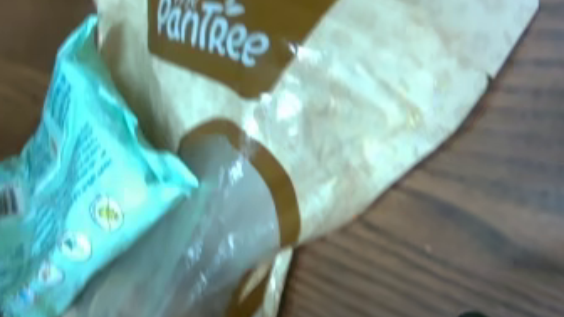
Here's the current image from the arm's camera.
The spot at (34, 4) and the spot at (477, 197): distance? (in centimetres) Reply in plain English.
The Euclidean distance from the spot at (34, 4) to the spot at (477, 197) measures 23.5 centimetres.

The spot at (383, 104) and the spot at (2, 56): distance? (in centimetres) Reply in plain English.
The Euclidean distance from the spot at (383, 104) to the spot at (2, 56) measures 23.5 centimetres.

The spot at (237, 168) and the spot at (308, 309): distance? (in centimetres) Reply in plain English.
The Euclidean distance from the spot at (237, 168) to the spot at (308, 309) measures 6.5 centimetres.

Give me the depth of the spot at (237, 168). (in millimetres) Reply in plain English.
Measured from the camera, the spot at (237, 168) is 148 millimetres away.

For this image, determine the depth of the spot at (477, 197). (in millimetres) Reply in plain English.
The camera sees the spot at (477, 197) at a depth of 162 millimetres.

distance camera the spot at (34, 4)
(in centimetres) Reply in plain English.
Along the camera's viewing axis, the spot at (34, 4) is 27.2 centimetres out.

